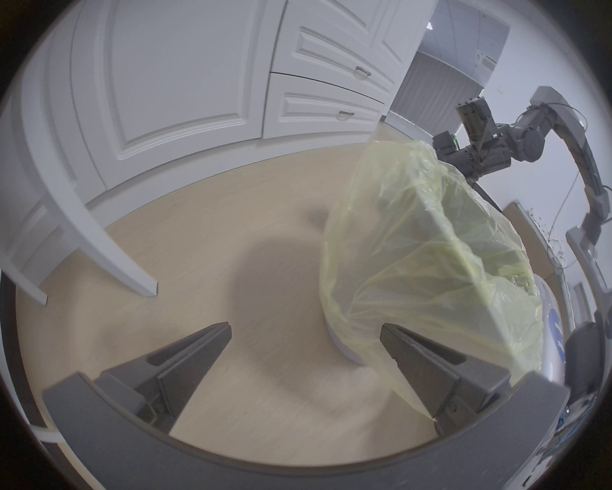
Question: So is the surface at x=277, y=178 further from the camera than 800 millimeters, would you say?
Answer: no

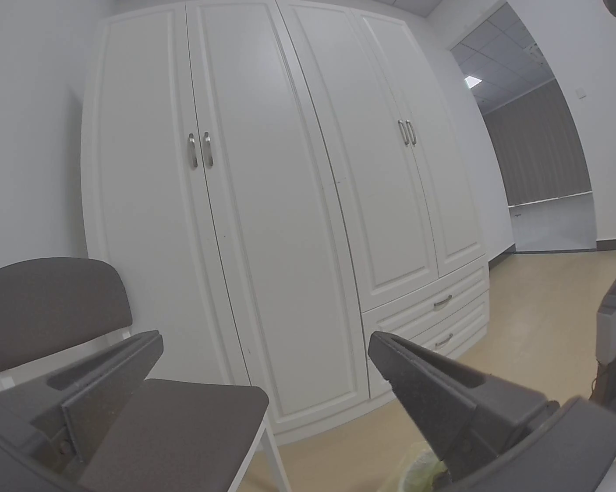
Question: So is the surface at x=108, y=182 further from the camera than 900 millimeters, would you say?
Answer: no

